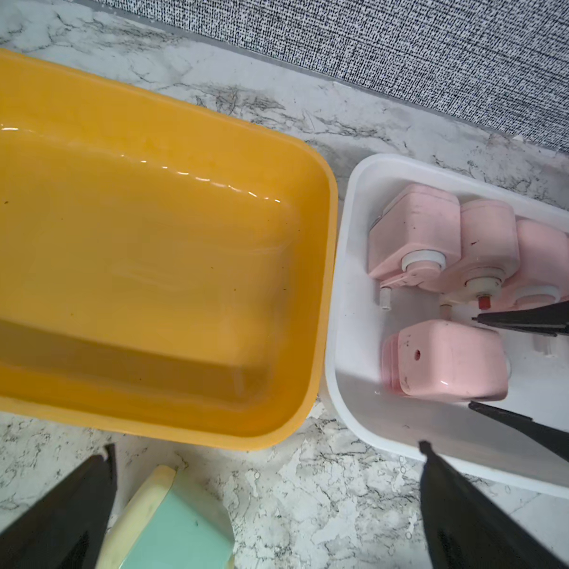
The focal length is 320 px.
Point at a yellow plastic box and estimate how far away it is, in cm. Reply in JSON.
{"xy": [63, 243], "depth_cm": 28.6}
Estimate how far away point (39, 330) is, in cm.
26.2
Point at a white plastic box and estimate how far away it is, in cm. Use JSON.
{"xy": [392, 170], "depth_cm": 30.8}
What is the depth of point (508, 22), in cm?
38.4
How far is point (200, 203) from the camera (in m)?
0.322
